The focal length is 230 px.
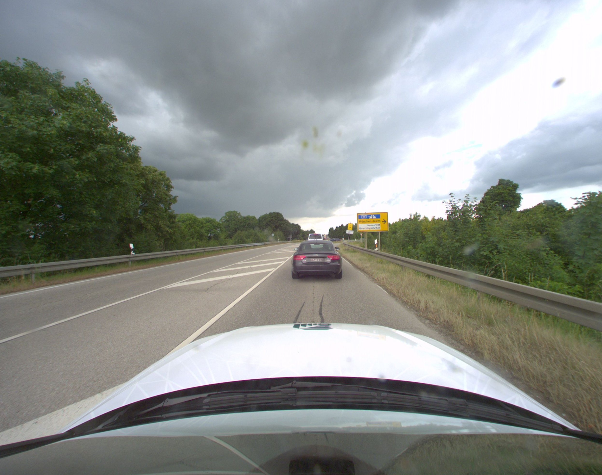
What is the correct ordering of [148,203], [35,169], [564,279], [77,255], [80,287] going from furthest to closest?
1. [148,203]
2. [77,255]
3. [35,169]
4. [80,287]
5. [564,279]

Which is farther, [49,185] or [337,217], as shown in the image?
[337,217]

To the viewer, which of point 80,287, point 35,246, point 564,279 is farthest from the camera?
point 35,246

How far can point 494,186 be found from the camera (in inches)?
949

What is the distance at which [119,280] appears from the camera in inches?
354

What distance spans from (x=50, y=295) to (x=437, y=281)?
1058 centimetres

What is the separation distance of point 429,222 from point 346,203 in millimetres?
17054

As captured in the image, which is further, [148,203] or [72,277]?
[148,203]

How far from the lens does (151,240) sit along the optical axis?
676 inches

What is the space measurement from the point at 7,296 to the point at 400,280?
1080 cm

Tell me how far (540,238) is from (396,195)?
12022mm

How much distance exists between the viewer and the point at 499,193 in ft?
72.7

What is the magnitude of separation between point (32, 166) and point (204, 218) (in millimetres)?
72516

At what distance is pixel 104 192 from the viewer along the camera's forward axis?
11.6 metres

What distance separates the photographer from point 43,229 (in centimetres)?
1158

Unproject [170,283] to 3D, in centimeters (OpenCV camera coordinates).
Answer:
(-438, 152, 809)

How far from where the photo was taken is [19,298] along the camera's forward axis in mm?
6483

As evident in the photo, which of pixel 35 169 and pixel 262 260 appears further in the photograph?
pixel 262 260

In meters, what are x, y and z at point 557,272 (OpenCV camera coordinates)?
(5.87, 0.79, 5.13)

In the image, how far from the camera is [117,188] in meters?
12.4

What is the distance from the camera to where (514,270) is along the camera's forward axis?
519 centimetres

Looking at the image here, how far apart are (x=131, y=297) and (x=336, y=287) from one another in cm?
544

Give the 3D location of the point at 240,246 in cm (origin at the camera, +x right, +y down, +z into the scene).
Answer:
(-756, 113, 2968)
